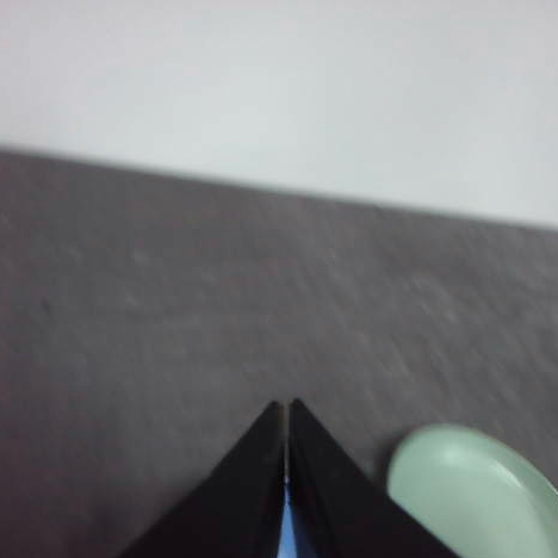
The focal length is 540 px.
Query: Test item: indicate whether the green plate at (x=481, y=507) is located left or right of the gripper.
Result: right
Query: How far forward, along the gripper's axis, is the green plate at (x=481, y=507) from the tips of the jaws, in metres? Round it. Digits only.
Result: 0.29
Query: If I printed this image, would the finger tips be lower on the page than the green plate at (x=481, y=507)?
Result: no
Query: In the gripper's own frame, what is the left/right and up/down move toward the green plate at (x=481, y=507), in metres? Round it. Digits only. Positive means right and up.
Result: 0.18, -0.29
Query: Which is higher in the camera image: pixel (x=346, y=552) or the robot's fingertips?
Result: the robot's fingertips
